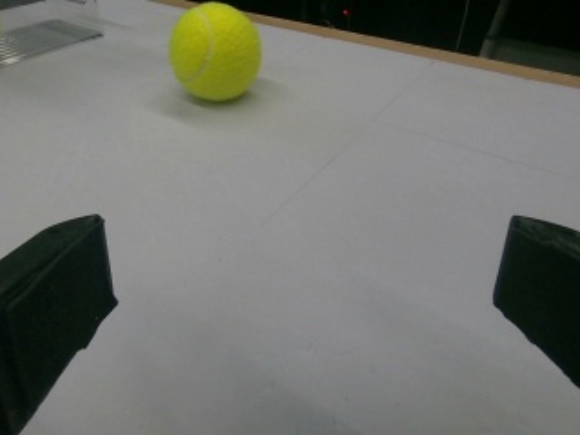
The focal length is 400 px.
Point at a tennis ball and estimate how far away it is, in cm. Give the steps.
Position in the image: (214, 46)
Edges: (169, 51), (260, 51)
Span in pixels = 260 - 169 = 91 px
Physical span ≈ 6.2 cm
Distance = focal length · physical span / span in pixels = 400 · 6.2 / 91 = 27.3 cm
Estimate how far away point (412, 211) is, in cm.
20.4
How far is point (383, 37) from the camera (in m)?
1.602
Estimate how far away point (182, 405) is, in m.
0.129
